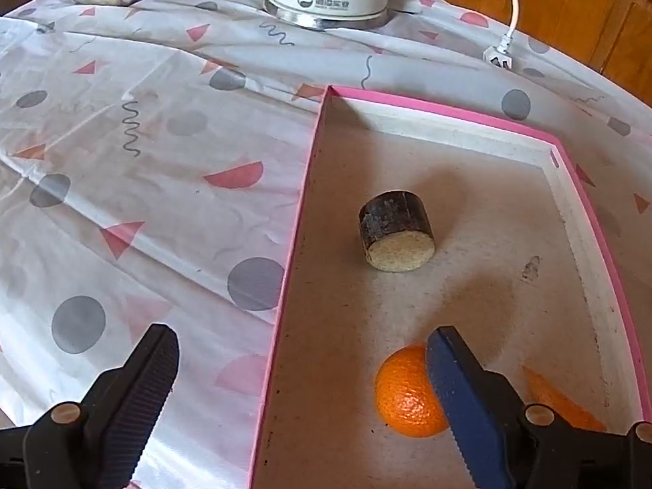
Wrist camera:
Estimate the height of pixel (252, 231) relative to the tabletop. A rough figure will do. Approx. 0 inches.
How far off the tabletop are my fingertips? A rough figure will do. Approx. 2 inches.
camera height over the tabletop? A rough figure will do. Approx. 7 inches.
